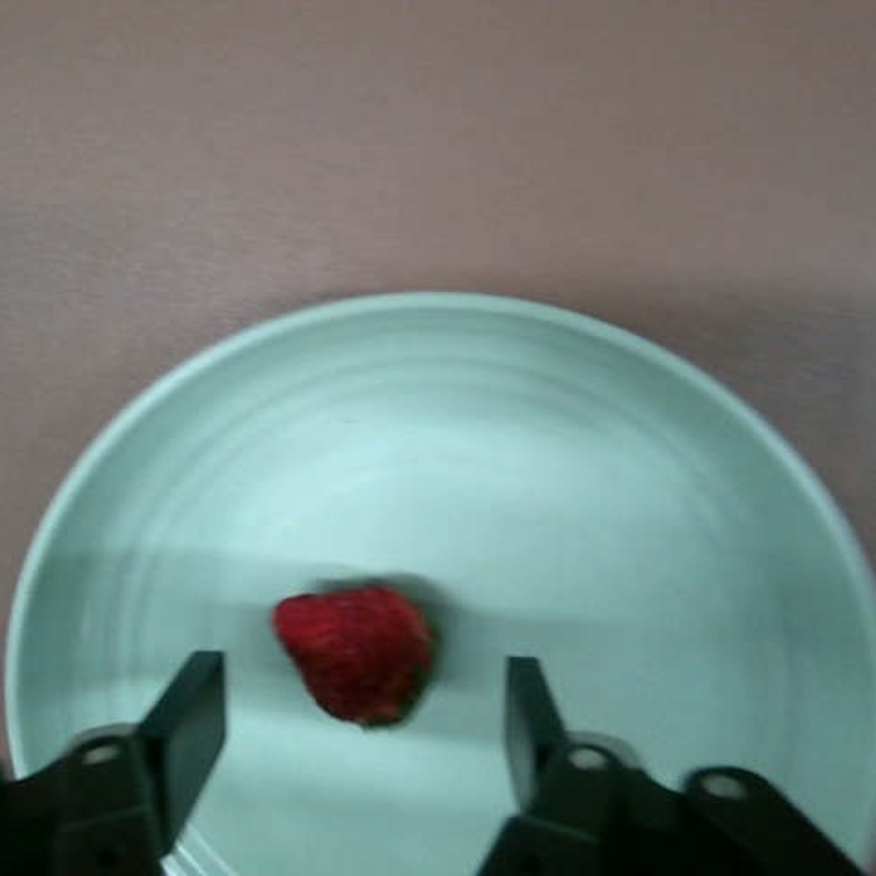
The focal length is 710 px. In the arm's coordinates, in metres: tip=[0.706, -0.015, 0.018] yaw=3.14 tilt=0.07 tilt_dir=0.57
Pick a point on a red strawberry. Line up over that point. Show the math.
Red strawberry: at (360, 646)
Going straight down, the gripper lands at: (365, 711)
Gap right in the picture ~ -0.001 m
Gap up in the picture ~ 0.015 m
Picture right, in the arm's axes = (cos(yaw), sin(yaw)) = (cos(3.14), sin(3.14)) = (-1.000, 0.002)
Picture up, in the arm's axes = (-sin(yaw), cos(yaw)) = (-0.002, -1.000)
Move = gap right * picture right + gap up * picture up = -0.001 * (-1.000, 0.002) + 0.015 * (-0.002, -1.000) = (0.001, -0.015) m
New position = tip + move = (0.706, -0.015) + (0.001, -0.015) = (0.707, -0.030) m
Length of the move = sqrt(0.001**2 + (-0.015)**2) = 0.015 m
Lined up before moving (within 0.02 m)? 0.015 < 0.02, so yes
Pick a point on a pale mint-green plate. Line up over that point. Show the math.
Pale mint-green plate: at (604, 521)
Going straight down, the gripper lands at: (365, 711)
Gap right in the picture ~ 0.057 m
Gap up in the picture ~ 0.041 m
Picture right, in the arm's axes = (cos(yaw), sin(yaw)) = (cos(3.14), sin(3.14)) = (-1.000, 0.002)
Picture up, in the arm's axes = (-sin(yaw), cos(yaw)) = (-0.002, -1.000)
Move = gap right * picture right + gap up * picture up = 0.057 * (-1.000, 0.002) + 0.041 * (-0.002, -1.000) = (-0.057, -0.041) m
New position = tip + move = (0.706, -0.015) + (-0.057, -0.041) = (0.649, -0.056) m
Length of the move = sqrt((-0.057)**2 + (-0.041)**2) = 0.070 m
Lined up before moving (within 0.02 m)? 0.070 >= 0.02, so no
